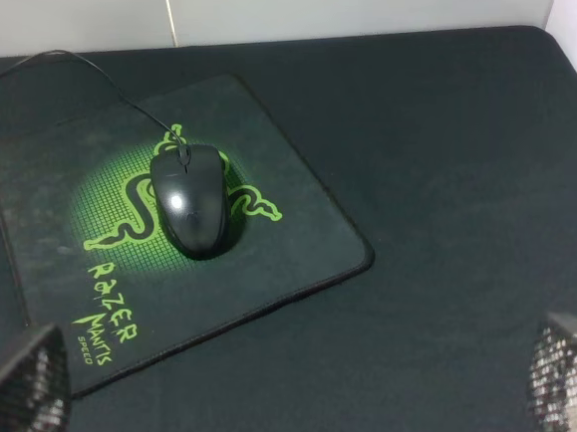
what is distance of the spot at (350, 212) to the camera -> 18.7 in
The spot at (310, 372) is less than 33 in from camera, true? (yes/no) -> Yes
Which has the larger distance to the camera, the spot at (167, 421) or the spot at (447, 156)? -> The spot at (447, 156)
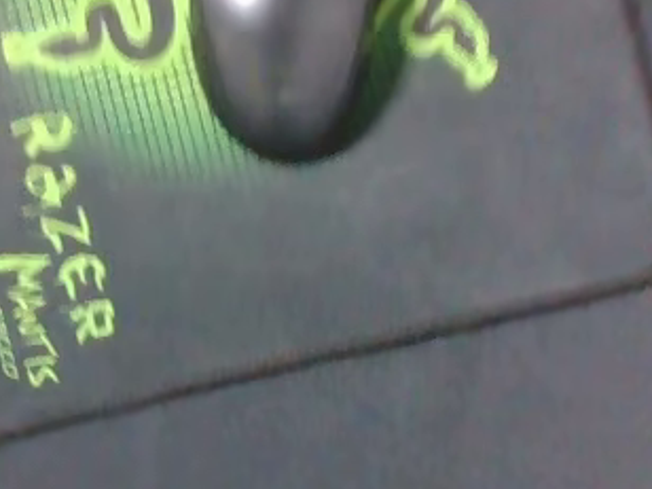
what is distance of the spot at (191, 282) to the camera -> 15.3 in
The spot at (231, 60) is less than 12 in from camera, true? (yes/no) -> No
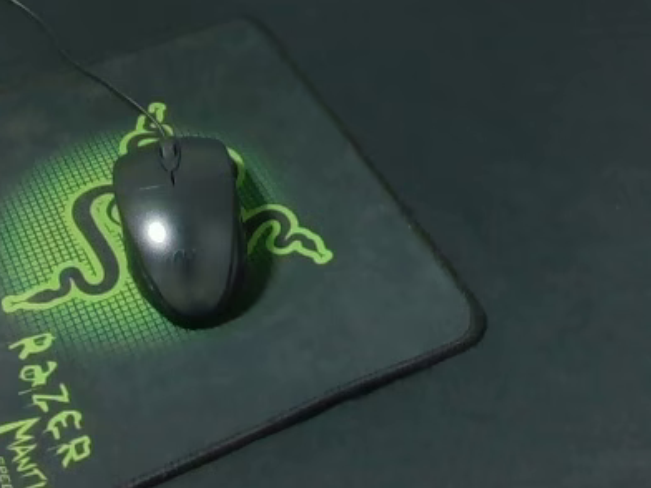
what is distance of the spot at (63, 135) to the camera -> 21.1 in
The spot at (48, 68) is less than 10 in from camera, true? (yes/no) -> No
